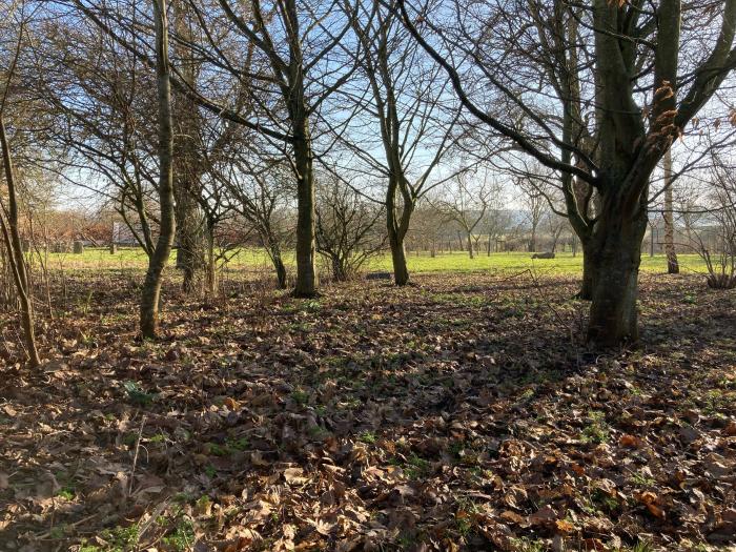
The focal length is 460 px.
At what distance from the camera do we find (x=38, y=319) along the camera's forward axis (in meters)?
6.01

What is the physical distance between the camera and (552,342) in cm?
643

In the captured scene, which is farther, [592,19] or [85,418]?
[592,19]

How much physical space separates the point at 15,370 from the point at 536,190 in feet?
32.1

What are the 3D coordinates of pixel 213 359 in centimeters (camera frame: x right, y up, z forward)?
(-178, -96, 534)

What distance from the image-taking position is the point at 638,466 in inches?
133

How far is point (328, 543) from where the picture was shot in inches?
98.5

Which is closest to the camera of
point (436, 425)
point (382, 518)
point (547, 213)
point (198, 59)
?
point (382, 518)

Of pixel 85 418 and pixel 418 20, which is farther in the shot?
pixel 418 20

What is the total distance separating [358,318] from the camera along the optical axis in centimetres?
788

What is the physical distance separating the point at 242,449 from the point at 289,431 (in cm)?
39

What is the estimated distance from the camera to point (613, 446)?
12.1 feet

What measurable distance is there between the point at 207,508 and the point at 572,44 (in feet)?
23.8

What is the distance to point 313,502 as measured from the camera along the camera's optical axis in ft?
9.30

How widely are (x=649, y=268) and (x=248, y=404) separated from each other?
23.4 m

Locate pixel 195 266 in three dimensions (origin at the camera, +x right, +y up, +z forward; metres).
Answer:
(-3.66, 0.20, 9.77)

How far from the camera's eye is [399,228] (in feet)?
46.2

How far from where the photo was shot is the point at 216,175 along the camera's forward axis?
31.3ft

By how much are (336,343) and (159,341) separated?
89.5 inches

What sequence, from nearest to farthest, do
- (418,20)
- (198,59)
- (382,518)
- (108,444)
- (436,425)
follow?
(382,518) → (108,444) → (436,425) → (418,20) → (198,59)

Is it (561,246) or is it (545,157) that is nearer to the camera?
(545,157)

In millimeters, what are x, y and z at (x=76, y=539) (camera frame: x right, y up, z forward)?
(-1483, -1341, 2350)

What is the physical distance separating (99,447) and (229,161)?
270 inches
